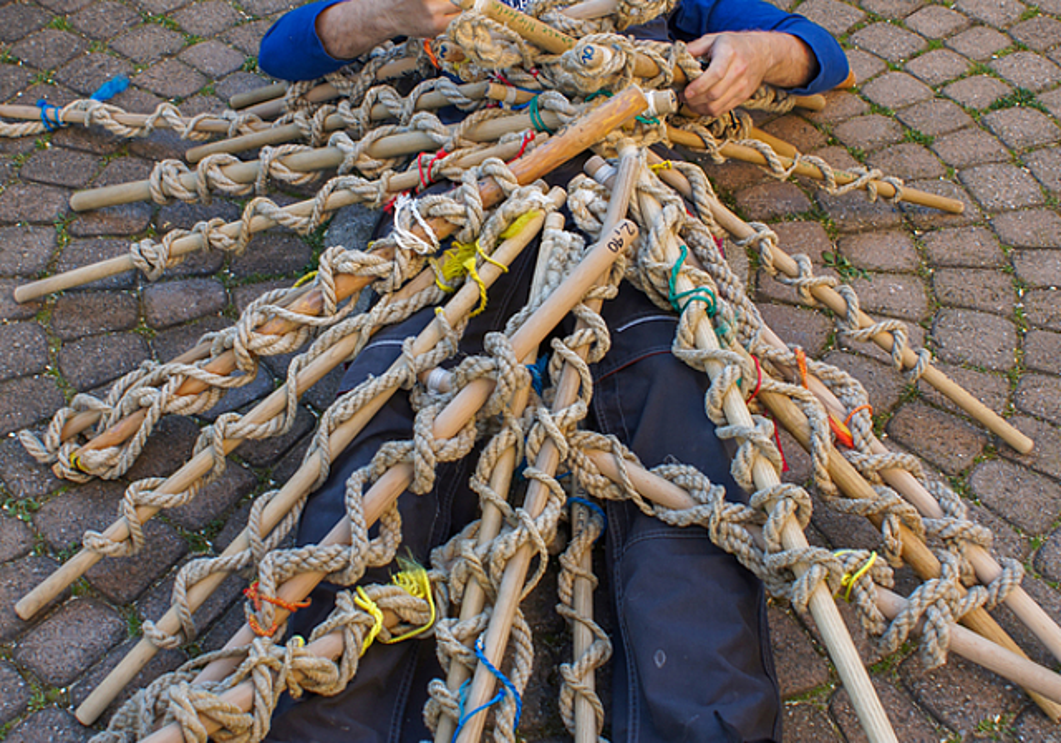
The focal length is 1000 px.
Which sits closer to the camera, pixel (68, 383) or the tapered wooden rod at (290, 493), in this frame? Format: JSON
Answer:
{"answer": "tapered wooden rod at (290, 493)"}
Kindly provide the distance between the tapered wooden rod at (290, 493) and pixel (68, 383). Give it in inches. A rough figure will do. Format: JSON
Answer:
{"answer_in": 15}
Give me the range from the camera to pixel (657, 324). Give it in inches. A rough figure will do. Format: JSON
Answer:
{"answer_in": 41}
